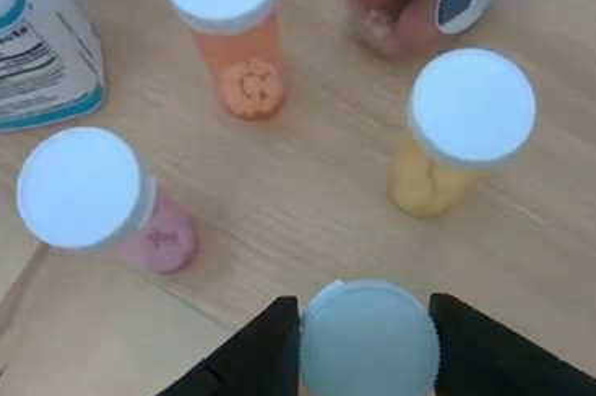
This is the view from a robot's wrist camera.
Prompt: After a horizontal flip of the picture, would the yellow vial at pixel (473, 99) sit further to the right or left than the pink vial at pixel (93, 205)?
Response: left

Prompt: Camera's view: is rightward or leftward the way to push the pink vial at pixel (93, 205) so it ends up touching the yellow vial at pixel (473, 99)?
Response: rightward

